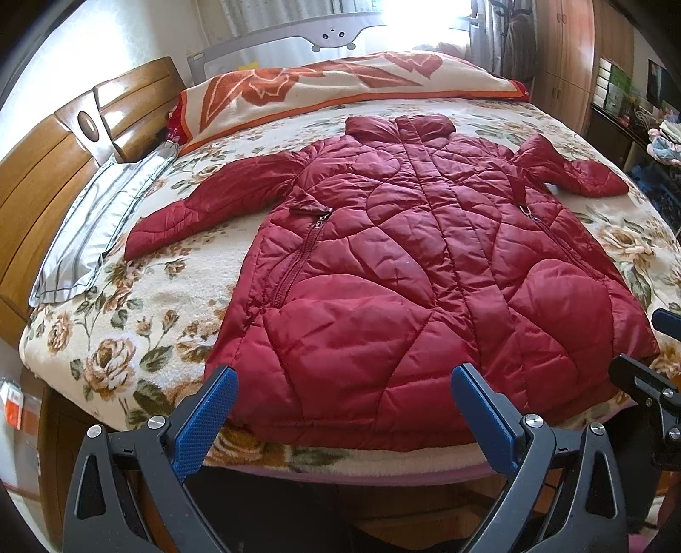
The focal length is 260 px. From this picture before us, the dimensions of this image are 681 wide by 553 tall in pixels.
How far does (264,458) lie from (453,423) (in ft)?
0.67

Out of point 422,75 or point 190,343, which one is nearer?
point 190,343

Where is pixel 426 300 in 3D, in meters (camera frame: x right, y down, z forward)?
(0.084, 0.010, 0.262)

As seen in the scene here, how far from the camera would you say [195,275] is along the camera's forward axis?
1.311ft

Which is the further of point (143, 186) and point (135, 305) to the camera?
point (143, 186)

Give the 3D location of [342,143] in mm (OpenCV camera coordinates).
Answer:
(-3, -317, 510)

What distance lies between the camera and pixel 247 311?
0.900 ft

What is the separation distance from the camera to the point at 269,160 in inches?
17.99

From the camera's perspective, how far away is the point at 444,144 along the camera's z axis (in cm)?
51.4

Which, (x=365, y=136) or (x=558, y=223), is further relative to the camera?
(x=365, y=136)

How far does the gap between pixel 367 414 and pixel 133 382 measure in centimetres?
33.4

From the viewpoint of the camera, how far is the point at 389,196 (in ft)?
1.24

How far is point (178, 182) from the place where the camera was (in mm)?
677

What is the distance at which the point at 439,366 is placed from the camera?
208mm

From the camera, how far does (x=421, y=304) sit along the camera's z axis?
262mm

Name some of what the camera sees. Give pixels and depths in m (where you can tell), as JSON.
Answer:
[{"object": "bed", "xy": [141, 298], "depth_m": 0.378}, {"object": "large orange-flowered pillow", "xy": [341, 89], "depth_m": 0.853}, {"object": "wooden headboard", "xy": [51, 170]}, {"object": "long red quilted coat", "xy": [409, 272], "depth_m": 0.284}, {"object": "striped pillow", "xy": [98, 217]}, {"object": "collar", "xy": [400, 126], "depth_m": 0.557}]

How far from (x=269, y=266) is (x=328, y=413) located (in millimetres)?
190

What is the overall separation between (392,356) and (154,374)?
0.31 m
